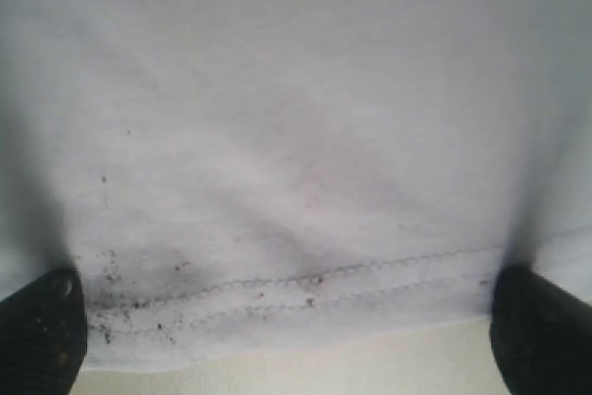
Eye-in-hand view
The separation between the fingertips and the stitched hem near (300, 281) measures 0.006 m.
